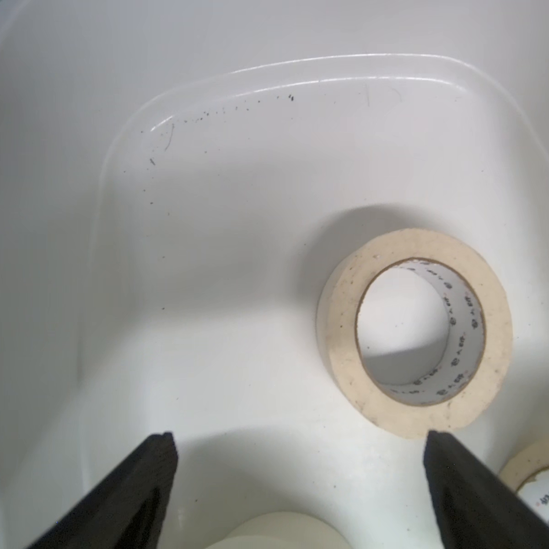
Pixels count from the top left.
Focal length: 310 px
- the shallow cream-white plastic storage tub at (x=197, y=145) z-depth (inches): 9
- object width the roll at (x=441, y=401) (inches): 4
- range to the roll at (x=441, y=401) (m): 0.17
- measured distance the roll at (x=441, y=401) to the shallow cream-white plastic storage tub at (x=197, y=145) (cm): 22
